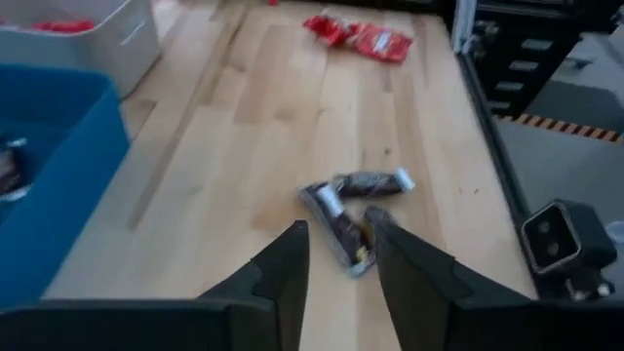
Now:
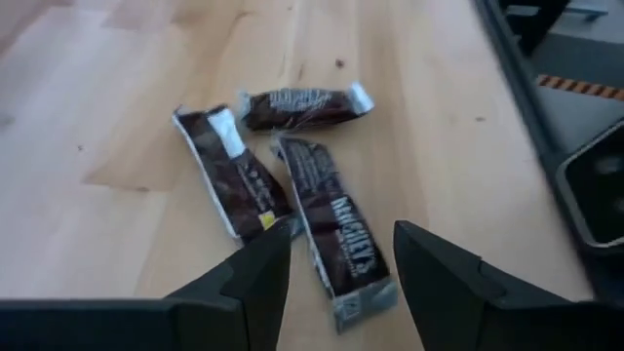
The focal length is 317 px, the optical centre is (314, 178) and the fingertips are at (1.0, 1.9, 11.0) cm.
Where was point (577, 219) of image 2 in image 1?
[530, 256]
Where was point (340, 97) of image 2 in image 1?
[393, 179]
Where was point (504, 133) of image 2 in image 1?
[491, 200]
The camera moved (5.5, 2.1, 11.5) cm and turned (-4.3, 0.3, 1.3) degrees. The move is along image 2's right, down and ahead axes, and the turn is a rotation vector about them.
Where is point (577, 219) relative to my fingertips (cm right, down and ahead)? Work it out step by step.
In image 1: (530, 256)
Lens distortion: small
Without the rotation = (530, 256) rotated by (4.3, -0.3, -1.3) degrees = (526, 226)
Parallax in x = 526 - 577 = -51 px
Pixels from centre = 526 - 314 = 212 px
Depth = (focal length * move right - pixels from centre * move ahead) / parallax = (317 * 5.5 - 212 * 11.5) / (-51) = (1743.5 - 2438) / (-51) = -694.5 / (-51) = 13.6 cm
Right of the camera = (x - centre x) * depth / focal length = (577 - 314) * 13.6 / 317 = 11.3 cm
Down from the camera = (y - centre y) * depth / focal length = (219 - 178) * 13.6 / 317 = 1.8 cm
From the fingertips = (right, down, depth) - fingertips = (11.3, 1.8, 13.6) - (1.0, 1.9, 11.0) = (10.3, -0.1, 2.6) cm
Between the fingers? no
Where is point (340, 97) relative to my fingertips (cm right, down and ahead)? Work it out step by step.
In image 1: (393, 179)
Lens distortion: small
Without the rotation = (393, 179) rotated by (4.3, -0.3, -1.3) degrees = (391, 153)
Parallax in y = 153 - 97 = 56 px
Pixels from centre = 153 - 178 = -25 px
Depth = (focal length * move down - pixels from centre * move ahead) / parallax = (317 * 2.1 - (-25) * 11.5) / 56 = (665.7 - (-287.5)) / 56 = 953.2 / 56 = 17.0 cm
Right of the camera = (x - centre x) * depth / focal length = (340 - 314) * 17.0 / 317 = 1.4 cm
Down from the camera = (y - centre y) * depth / focal length = (97 - 178) * 17.0 / 317 = -4.3 cm
From the fingertips = (right, down, depth) - fingertips = (1.4, -4.3, 17.0) - (1.0, 1.9, 11.0) = (0.4, -6.2, 6.0) cm
Between the fingers? no
